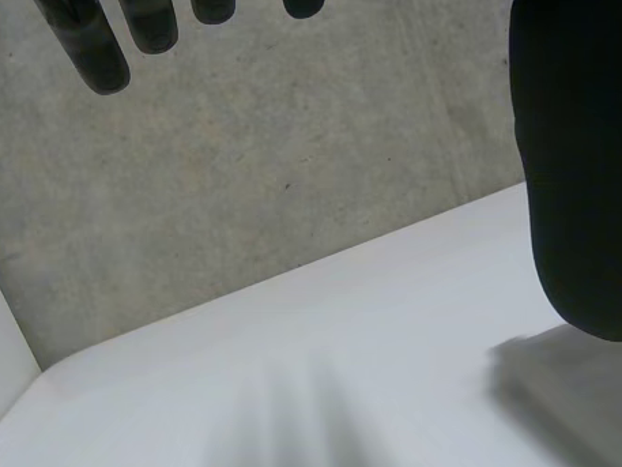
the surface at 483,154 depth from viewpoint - 67.0 cm
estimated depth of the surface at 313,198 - 65.9 cm
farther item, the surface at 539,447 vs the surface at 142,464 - the surface at 142,464
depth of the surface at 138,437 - 37.6 cm
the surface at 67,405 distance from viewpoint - 49.1 cm
